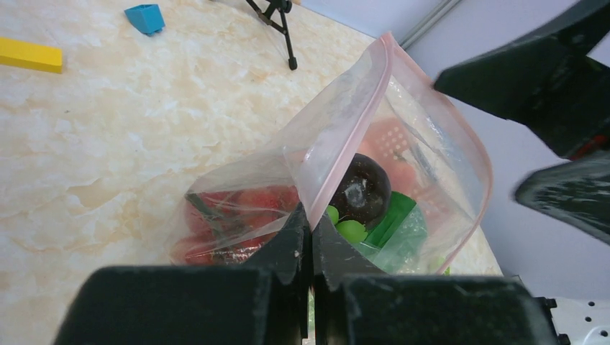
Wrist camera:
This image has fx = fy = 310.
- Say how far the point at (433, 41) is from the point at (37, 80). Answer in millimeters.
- 929 mm.
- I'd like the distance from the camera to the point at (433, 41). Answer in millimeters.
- 916 mm.
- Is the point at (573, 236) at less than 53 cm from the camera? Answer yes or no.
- No.
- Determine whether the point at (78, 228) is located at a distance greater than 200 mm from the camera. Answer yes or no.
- Yes.
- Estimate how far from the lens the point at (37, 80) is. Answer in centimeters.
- 32.1 cm.
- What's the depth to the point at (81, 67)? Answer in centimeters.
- 35.5 cm.
